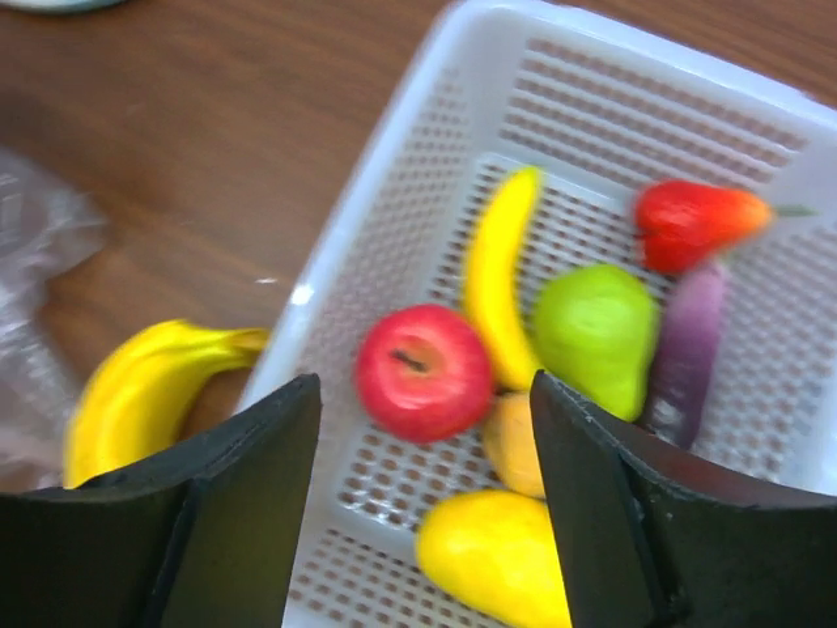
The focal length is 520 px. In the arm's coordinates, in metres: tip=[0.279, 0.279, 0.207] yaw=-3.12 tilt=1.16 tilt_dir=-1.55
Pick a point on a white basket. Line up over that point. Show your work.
White basket: at (392, 170)
Where the gripper would land: (424, 423)
Error right in the image ≈ -0.017 m
Error up in the image ≈ 0.128 m
Image right, in the arm's axes = (cos(yaw), sin(yaw)) = (cos(-3.12), sin(-3.12)) = (-1.000, -0.022)
Image up, in the arm's axes = (-sin(yaw), cos(yaw)) = (0.022, -1.000)
Move = error right · image right + error up · image up = -0.017 · (-1.000, -0.022) + 0.128 · (0.022, -1.000) = (0.020, -0.128) m
Goal = tip + move = (0.279, 0.279) + (0.020, -0.128) = (0.299, 0.151) m
Distance to move = √(0.020² + (-0.128)²) = 0.130 m
Lined up to begin with (within 0.02 m)? 0.130 ≥ 0.02, so no
